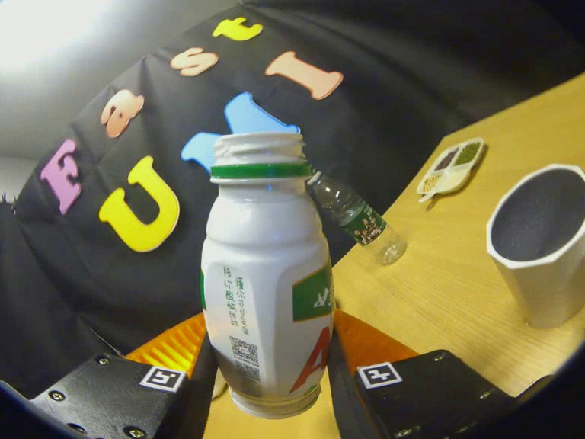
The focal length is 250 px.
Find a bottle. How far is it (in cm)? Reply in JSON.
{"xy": [265, 265], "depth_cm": 8.0}
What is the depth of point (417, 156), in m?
0.730
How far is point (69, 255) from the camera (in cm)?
74.2
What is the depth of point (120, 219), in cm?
81.1
